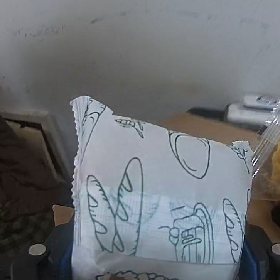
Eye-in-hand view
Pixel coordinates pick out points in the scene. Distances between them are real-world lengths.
**Question:** Kindly provide the distance between the point at 211,77 and the point at 114,172.
**Answer:** about 433 mm

**Question:** Kindly provide the distance between the point at 245,252 and the point at 108,272.
**Answer:** about 49 mm

**Question:** Kindly provide the distance between the point at 218,220 and the point at 173,247.
**Answer:** about 19 mm

**Question:** the point at 108,272 further than 32 mm from cam
(yes/no)
**Answer:** yes

**Question:** Where along the depth axis is the point at 245,252, counting from the camera?
**Answer:** about 73 mm

**Question:** Let me know the depth of the point at 114,172.
**Answer:** about 73 mm

**Question:** How much distance separates the camera from the point at 173,247?
**Answer:** about 67 mm

**Question:** Depth ordering question: the point at 211,77 in front of the point at 218,220 relative to the camera? (yes/no)
**Answer:** no

